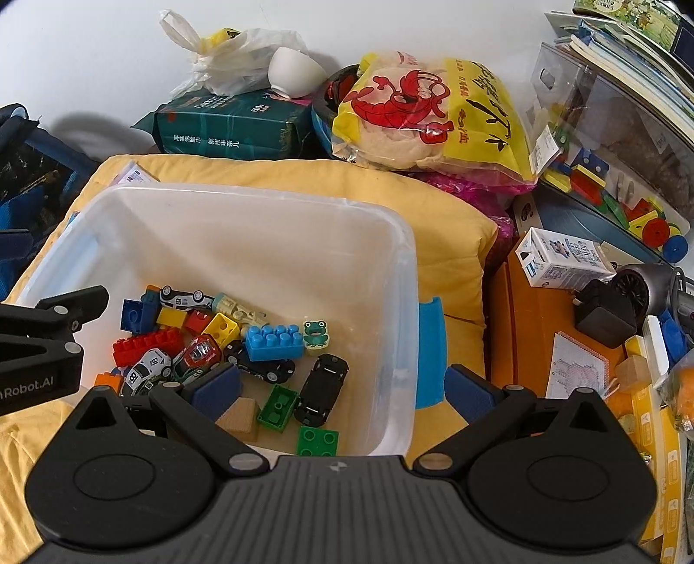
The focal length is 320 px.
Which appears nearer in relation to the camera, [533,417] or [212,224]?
[533,417]

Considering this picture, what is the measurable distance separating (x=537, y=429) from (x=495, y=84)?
470 millimetres

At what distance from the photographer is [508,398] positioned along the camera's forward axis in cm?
8.1

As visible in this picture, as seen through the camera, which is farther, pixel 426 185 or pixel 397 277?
pixel 426 185

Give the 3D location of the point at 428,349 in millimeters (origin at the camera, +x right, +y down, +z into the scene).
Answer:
(51, 34, 189)

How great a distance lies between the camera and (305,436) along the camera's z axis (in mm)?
236

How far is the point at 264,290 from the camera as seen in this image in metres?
0.29

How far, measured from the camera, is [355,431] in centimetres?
24.7

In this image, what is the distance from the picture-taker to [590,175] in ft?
0.94

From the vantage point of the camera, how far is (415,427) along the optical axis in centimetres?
26.8

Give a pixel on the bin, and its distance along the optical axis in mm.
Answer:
(404, 278), 182 mm

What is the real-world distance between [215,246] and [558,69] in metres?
0.44

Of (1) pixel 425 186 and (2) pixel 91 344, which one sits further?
(1) pixel 425 186

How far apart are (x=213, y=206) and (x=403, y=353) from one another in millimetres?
176

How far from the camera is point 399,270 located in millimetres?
186

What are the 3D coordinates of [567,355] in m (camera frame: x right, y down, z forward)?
(0.194, 0.054, 0.228)

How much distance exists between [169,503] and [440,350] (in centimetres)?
17.2

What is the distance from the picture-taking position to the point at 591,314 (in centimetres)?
22.7
